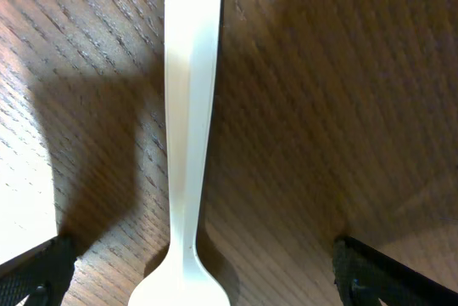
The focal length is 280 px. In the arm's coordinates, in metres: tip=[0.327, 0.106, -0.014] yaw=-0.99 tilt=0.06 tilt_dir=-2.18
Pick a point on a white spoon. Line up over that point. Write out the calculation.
White spoon: pixel (179, 284)
Where the gripper would land: (197, 250)
Offset right in the picture ≈ -0.007 m
Offset up in the picture ≈ -0.012 m
Picture right, in the arm's axes = (cos(yaw), sin(yaw)) = (cos(-0.99), sin(-0.99)) = (0.549, -0.836)
Picture up, in the arm's axes = (-sin(yaw), cos(yaw)) = (0.836, 0.549)
Move = offset right × picture right + offset up × picture up = -0.007 × (0.549, -0.836) + (-0.012) × (0.836, 0.549) = (-0.014, -0.001) m
Goal = tip + move = (0.327, 0.106) + (-0.014, -0.001) = (0.313, 0.105) m
Distance to move = √((-0.014)² + (-0.001)²) = 0.014 m
Lined up already (within 0.02 m)? 0.014 < 0.02, so yes
